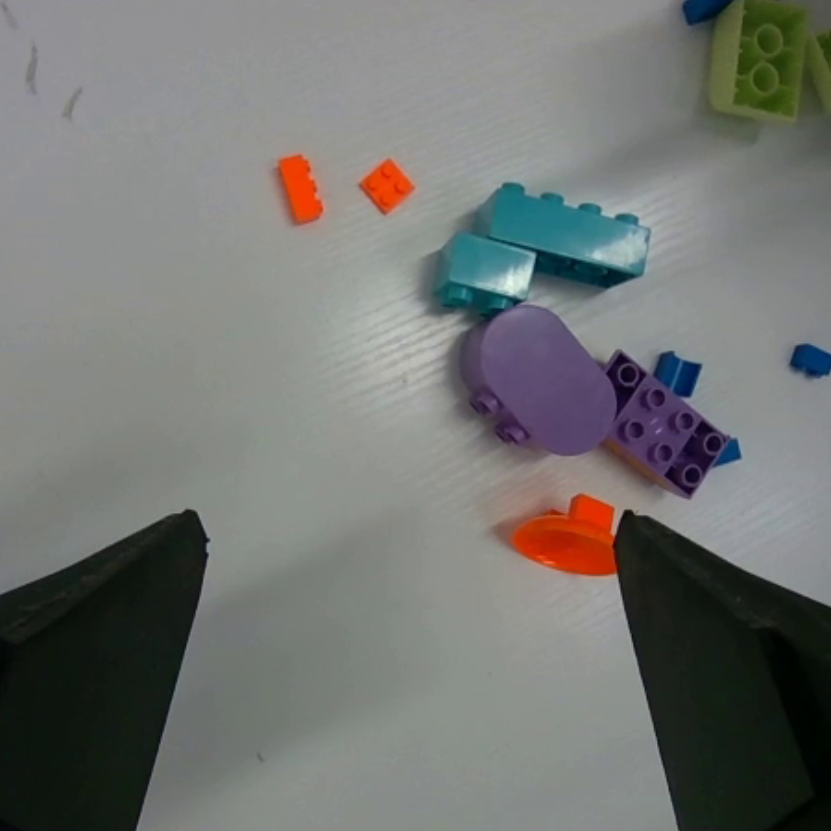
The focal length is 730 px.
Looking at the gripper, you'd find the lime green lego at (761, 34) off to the right in this shot.
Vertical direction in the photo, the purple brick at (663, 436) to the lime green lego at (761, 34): up.
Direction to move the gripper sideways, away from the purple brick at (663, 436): left.
